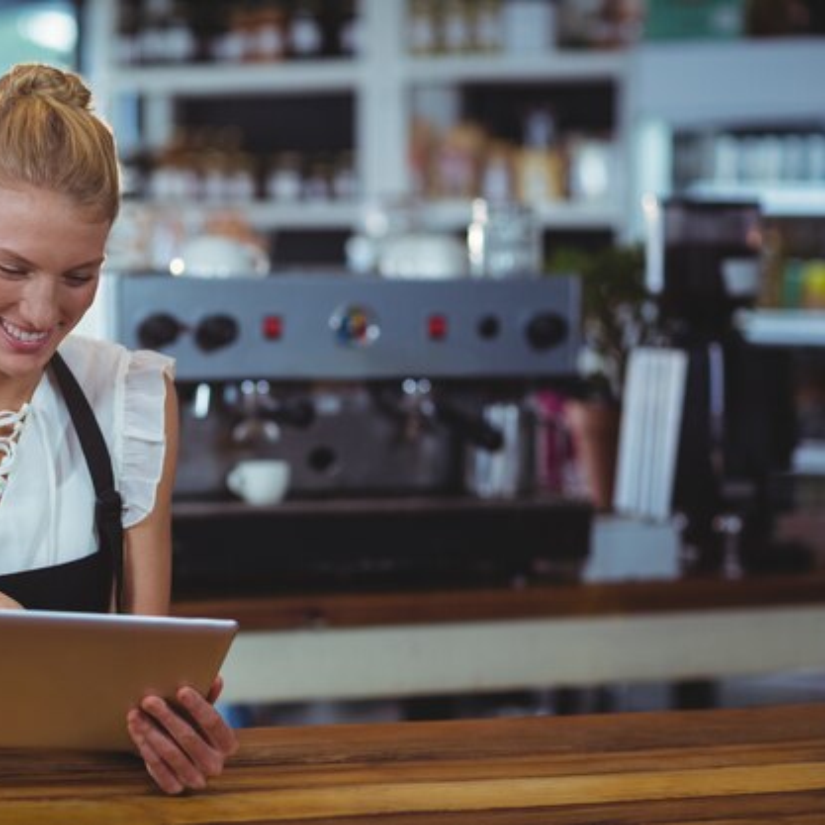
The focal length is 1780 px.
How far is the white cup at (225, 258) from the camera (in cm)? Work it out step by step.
Endpoints: (181, 258), (268, 258)
Real span: about 14.2 cm
Span in pixels = 268 - 181 = 87 px
Depth = focal length * real span / span in pixels = 1780 * 14.2 / 87 = 290.5 cm
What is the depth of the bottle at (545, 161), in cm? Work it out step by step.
Endpoints: (539, 107), (545, 202)
Real span: about 30.2 cm
Span in pixels = sqrt((545 - 539)^2 + (202 - 107)^2) = 95 px
Depth = focal length * real span / span in pixels = 1780 * 30.2 / 95 = 565.9 cm
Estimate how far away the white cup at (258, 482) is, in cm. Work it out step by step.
Endpoints: (226, 482), (289, 482)
Real span: about 9.7 cm
Span in pixels = 289 - 226 = 63 px
Depth = focal length * real span / span in pixels = 1780 * 9.7 / 63 = 274.1 cm
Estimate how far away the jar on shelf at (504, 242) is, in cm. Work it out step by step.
Endpoints: (504, 201), (504, 276)
Real span: about 12.9 cm
Span in pixels = 276 - 201 = 75 px
Depth = focal length * real span / span in pixels = 1780 * 12.9 / 75 = 306.2 cm
